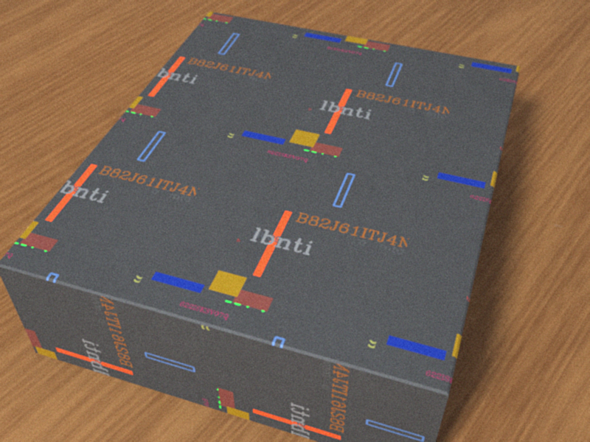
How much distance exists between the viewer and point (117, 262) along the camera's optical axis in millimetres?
267

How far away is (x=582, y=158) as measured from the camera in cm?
39.8

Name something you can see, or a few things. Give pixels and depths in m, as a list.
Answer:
- box [278,230]: 0.278 m

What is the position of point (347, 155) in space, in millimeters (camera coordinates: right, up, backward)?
(23, 28, -309)

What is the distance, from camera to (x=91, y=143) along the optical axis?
409 mm

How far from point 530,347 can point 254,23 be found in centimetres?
21.9

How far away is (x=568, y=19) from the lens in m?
0.50

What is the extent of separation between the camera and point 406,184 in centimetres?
29.6

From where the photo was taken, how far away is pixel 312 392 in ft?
0.83

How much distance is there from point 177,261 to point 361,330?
0.07 metres

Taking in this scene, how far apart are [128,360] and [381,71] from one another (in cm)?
18.4

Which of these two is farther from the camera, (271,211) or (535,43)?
(535,43)

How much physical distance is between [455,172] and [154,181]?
0.416 ft

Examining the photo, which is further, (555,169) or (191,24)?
(191,24)

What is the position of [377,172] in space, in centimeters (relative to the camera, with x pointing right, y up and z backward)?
(3.5, 2.1, -30.2)

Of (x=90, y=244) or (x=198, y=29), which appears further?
(x=198, y=29)

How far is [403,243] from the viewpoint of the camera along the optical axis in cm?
27.3

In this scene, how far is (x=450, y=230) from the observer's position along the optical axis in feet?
0.91
